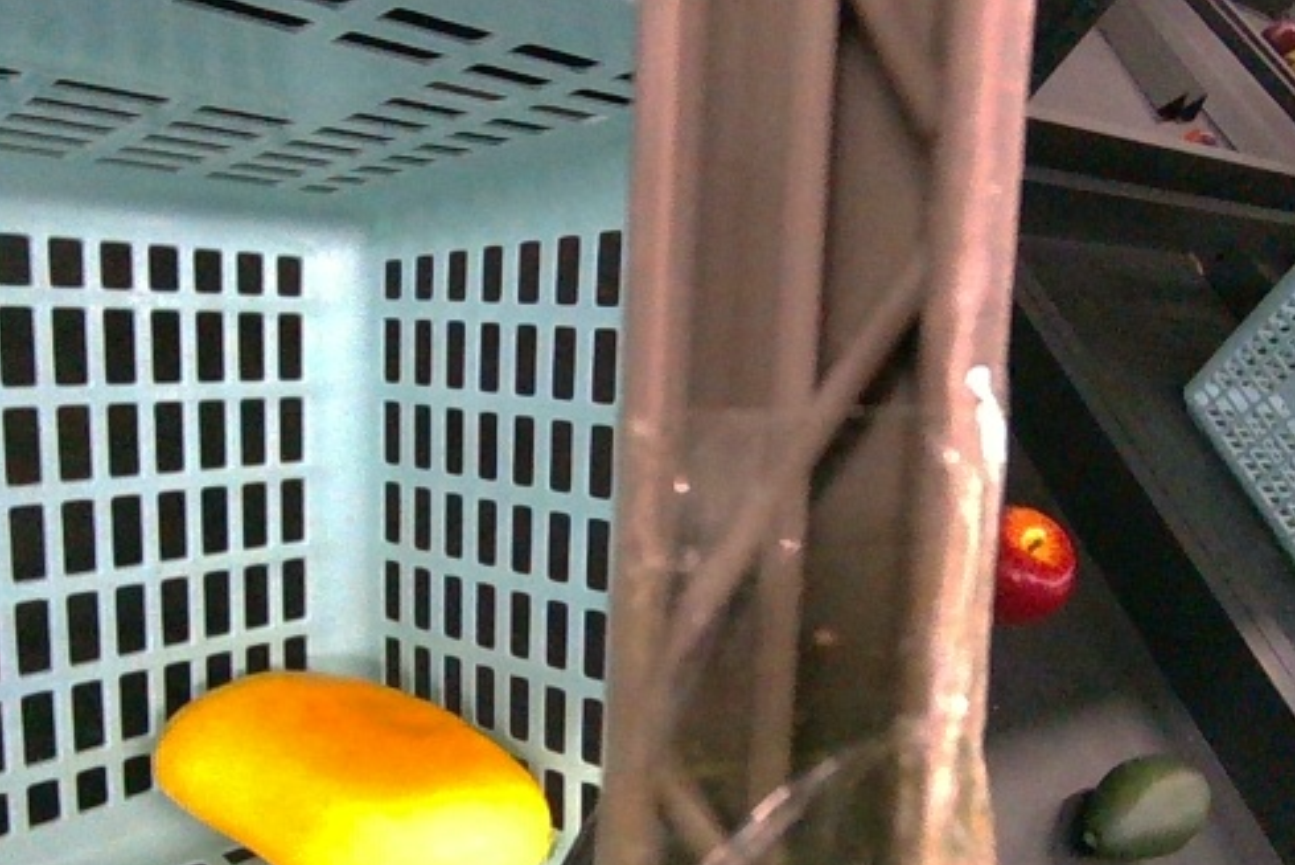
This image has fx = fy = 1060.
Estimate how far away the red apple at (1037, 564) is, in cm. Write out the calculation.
Actual span: about 7.7 cm
Endpoints: (1033, 620), (1041, 511)
Span in pixels = sqrt((1041 - 1033)^2 + (620 - 511)^2) = 109 px
Depth = focal length * actual span / span in pixels = 1060 * 7.7 / 109 = 74.9 cm
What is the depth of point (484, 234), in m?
0.30
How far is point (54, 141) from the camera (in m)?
0.26
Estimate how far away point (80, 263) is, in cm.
29.3
